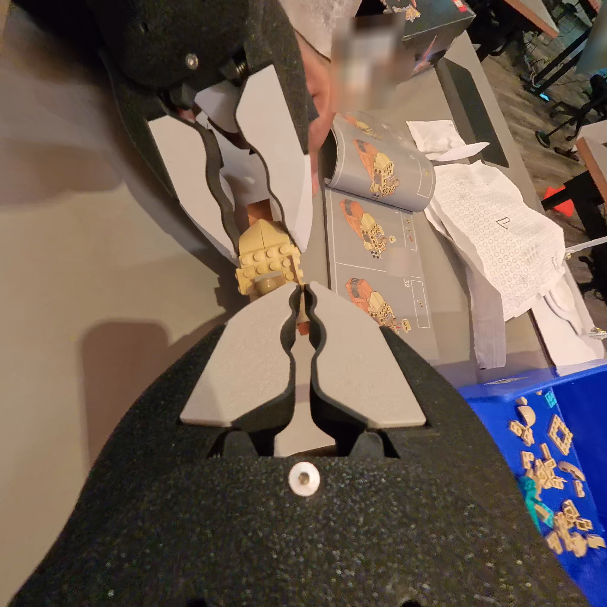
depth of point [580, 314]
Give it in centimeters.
41.9
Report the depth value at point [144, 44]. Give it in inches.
4.6
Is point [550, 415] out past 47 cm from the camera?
No.
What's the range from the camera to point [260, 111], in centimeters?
12.8
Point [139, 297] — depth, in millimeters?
181
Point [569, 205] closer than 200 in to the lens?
Yes.
